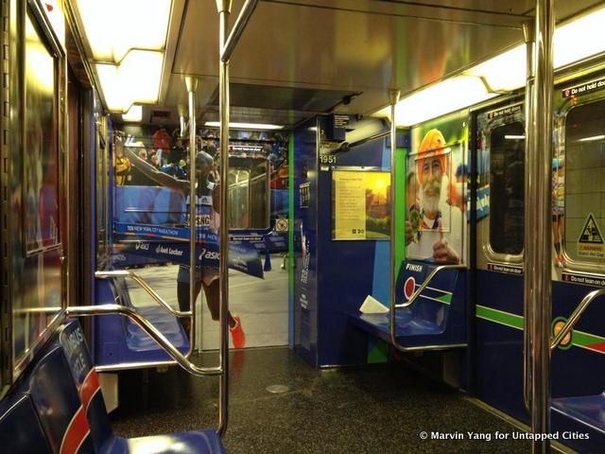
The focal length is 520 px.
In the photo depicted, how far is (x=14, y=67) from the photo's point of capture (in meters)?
1.15

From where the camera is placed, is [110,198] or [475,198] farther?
[110,198]

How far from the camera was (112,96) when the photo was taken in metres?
3.61

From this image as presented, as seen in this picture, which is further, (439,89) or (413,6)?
(439,89)

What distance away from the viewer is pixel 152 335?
5.81 feet

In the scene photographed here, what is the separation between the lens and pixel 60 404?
142 cm

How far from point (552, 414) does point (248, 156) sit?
3419 mm

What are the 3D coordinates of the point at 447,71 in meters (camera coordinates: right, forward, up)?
(0.85, 3.02, 0.91)

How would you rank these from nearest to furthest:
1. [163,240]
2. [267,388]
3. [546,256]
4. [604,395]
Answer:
[546,256] < [604,395] < [267,388] < [163,240]

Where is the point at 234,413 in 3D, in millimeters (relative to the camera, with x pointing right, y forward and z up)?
(-445, 3406, -1230)

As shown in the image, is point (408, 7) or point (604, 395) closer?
point (408, 7)

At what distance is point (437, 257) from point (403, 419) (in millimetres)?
1351

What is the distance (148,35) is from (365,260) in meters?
2.67

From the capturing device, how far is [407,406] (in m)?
3.54

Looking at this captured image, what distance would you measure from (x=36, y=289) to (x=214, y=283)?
352 centimetres

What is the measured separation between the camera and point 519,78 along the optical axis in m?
3.07

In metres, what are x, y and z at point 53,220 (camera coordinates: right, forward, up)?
(-0.82, 1.70, 0.02)

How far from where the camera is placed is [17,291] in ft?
3.92

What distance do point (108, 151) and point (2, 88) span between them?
328 cm

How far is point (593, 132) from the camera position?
272 cm

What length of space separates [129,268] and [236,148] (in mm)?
1492

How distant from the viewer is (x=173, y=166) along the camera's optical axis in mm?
4801

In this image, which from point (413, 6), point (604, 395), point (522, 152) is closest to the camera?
point (413, 6)
